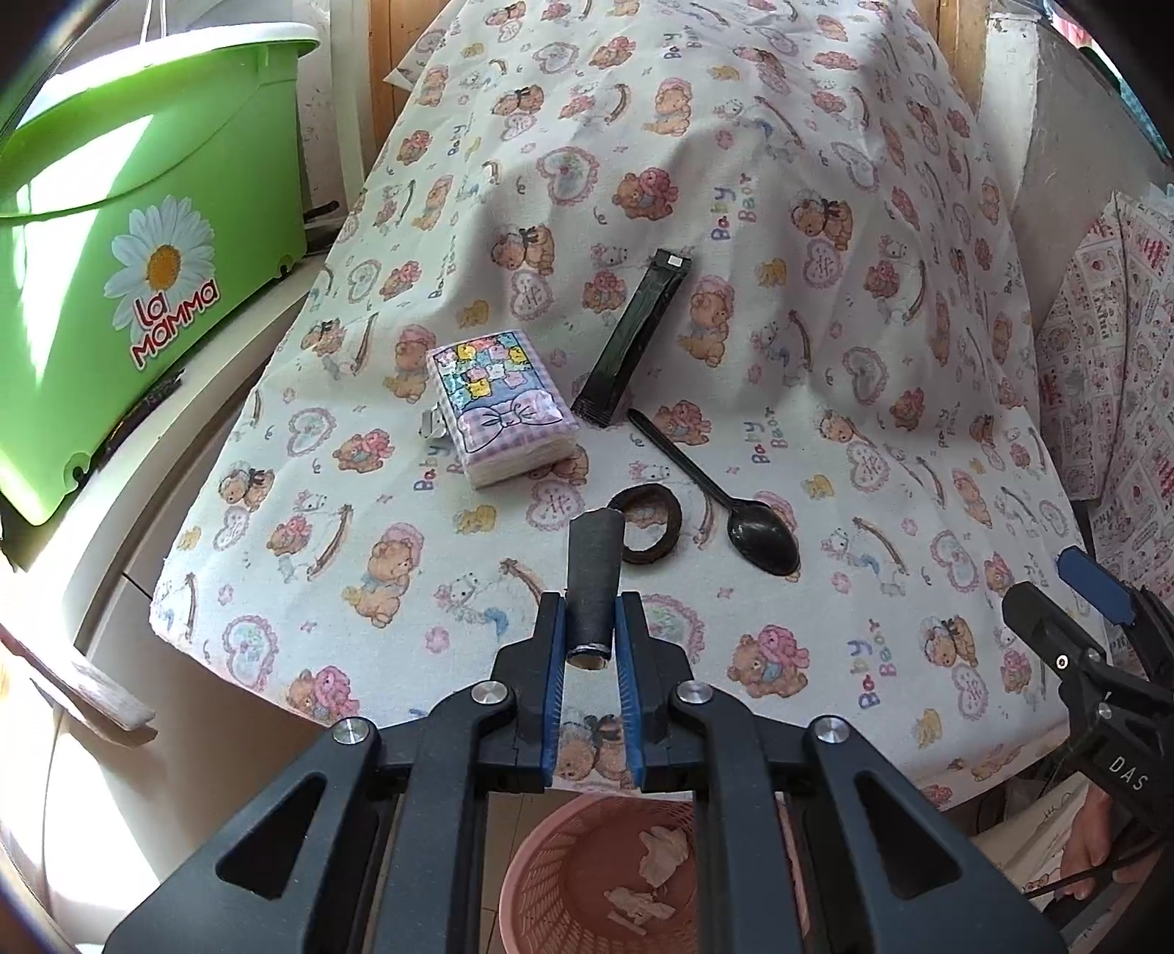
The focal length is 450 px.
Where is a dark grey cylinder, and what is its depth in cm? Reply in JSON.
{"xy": [593, 579], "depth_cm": 12.6}
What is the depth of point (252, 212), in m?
0.265
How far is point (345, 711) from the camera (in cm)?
13.2
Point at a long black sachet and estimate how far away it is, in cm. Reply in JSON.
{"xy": [632, 346], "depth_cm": 22.3}
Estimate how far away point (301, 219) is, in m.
0.339
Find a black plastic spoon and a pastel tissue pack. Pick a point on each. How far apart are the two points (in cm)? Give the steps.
Black plastic spoon: pixel (734, 505), depth ~ 19.6 cm
Pastel tissue pack: pixel (503, 408), depth ~ 19.4 cm
Offset across the image ~ 11.2 cm
Depth offset = 19.6 - 19.4 = 0.2 cm
Total distance = sqrt(offset across the image**2 + depth offset**2) = sqrt(11.2**2 + 0.2**2) = 11.2 cm
